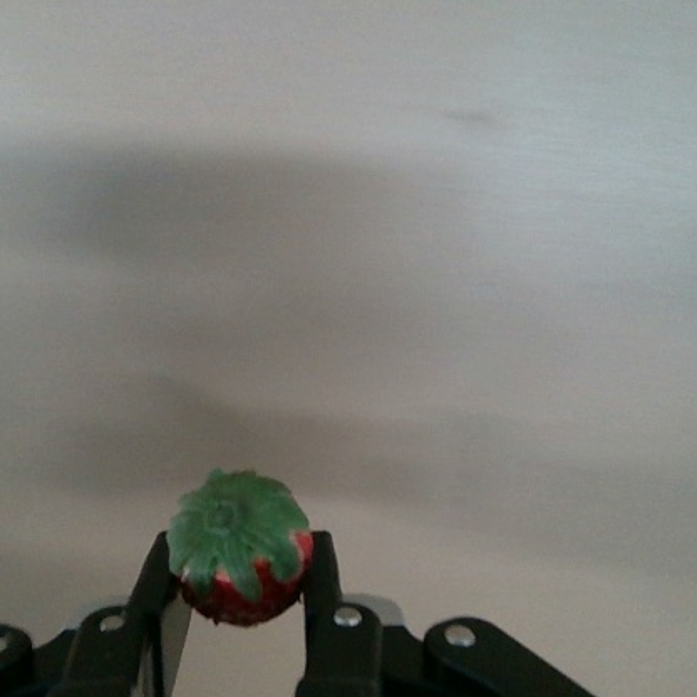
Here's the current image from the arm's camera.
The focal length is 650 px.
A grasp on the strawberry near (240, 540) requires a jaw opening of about 0.03 meters.
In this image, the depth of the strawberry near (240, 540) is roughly 0.14 meters.
